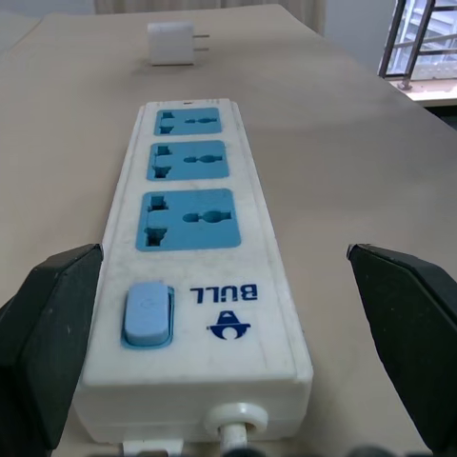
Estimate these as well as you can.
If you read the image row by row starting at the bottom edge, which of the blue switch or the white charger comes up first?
the blue switch
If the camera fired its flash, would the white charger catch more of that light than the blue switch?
no
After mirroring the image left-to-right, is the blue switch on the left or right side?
right
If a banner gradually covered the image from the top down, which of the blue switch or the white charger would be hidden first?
the white charger
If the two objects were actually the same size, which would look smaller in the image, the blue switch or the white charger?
the white charger
